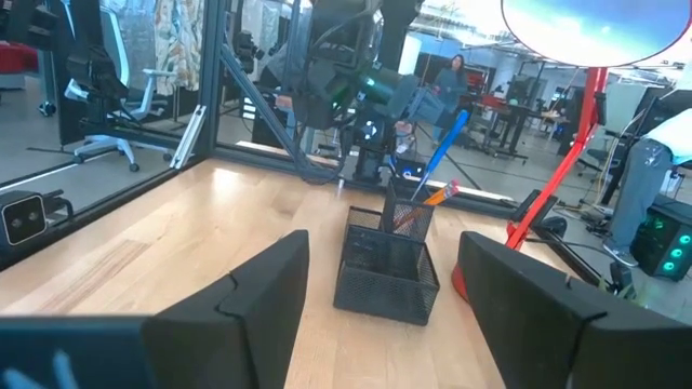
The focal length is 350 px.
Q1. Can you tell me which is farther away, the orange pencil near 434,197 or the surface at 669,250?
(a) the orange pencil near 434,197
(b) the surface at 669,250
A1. (b) the surface at 669,250

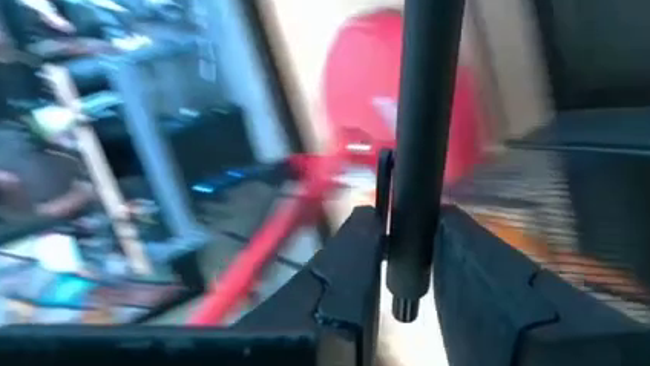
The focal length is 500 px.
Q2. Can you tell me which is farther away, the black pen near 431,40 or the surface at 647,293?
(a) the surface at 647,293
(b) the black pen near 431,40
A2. (a) the surface at 647,293

